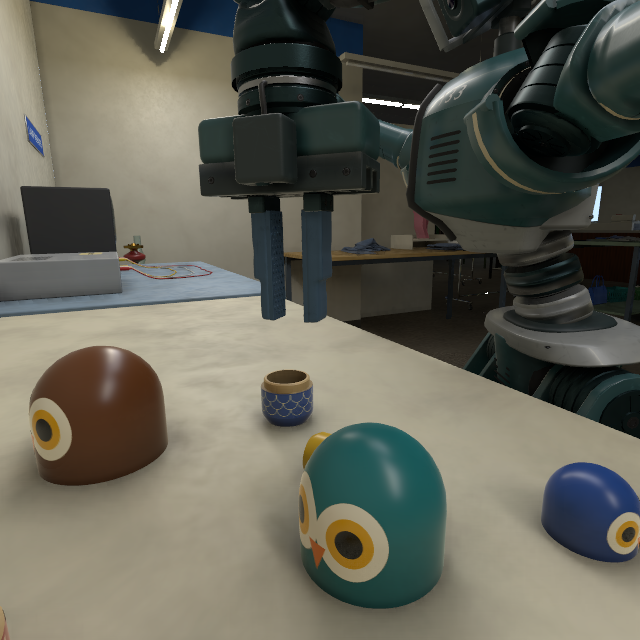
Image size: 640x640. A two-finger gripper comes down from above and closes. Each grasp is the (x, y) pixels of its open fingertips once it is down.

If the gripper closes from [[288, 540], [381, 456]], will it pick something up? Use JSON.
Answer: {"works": true}

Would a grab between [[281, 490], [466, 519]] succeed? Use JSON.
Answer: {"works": true}

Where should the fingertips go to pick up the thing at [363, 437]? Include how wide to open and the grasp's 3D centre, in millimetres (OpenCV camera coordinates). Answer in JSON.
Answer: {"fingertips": [[278, 492], [470, 514]], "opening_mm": 89, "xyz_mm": [23, 85, 196]}

